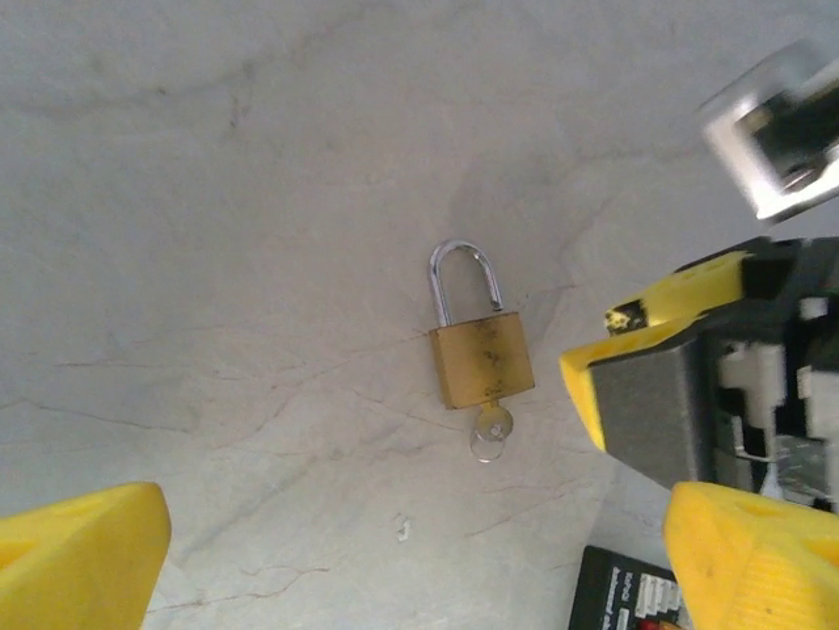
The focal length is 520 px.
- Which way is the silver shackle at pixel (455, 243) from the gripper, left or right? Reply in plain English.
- Aligning the TCP with the silver shackle at pixel (455, 243) requires a shift to the right.
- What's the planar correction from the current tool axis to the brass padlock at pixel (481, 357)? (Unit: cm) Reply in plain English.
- The in-plane displacement from the gripper axis to the brass padlock at pixel (481, 357) amounts to 3.3 cm to the right and 5.2 cm down.
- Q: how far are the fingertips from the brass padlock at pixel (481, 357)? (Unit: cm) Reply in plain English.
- The distance from the fingertips to the brass padlock at pixel (481, 357) is 15.6 cm.
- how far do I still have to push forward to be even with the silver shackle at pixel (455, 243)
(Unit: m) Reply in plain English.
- Projected onto the approach axis, the distance from the fingertips to the silver shackle at pixel (455, 243) comes to 0.190 m.
